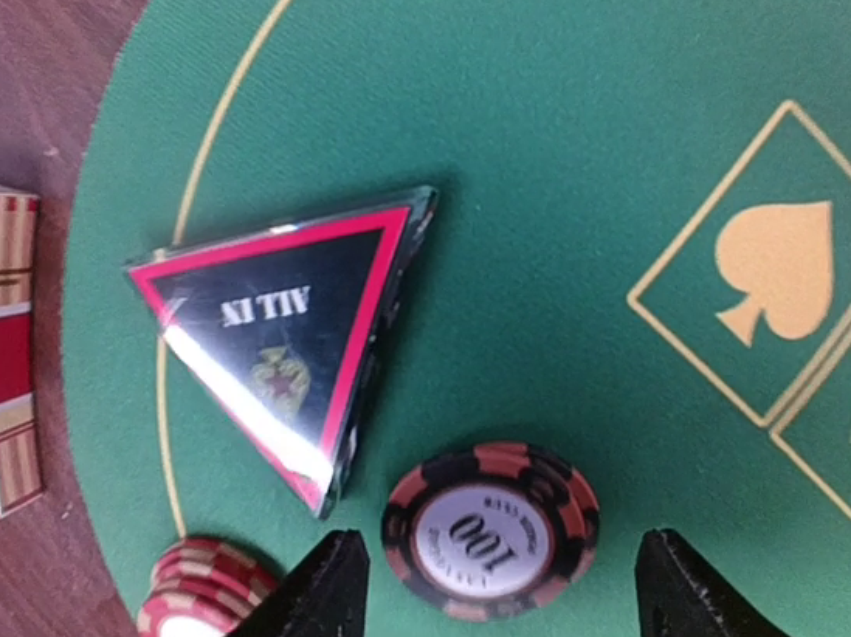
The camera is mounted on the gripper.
The lateral shift required before the jaws line up with the glossy marker is 3.9 cm to the left.
From the wrist cam's viewpoint, getting the tool on the glossy marker means going up.
The end effector points straight at the red-and-black chip after shifting 0.2 cm to the left and 0.7 cm up.
Along the tool axis, the glossy marker sits beyond the tool tip by 1.6 cm.
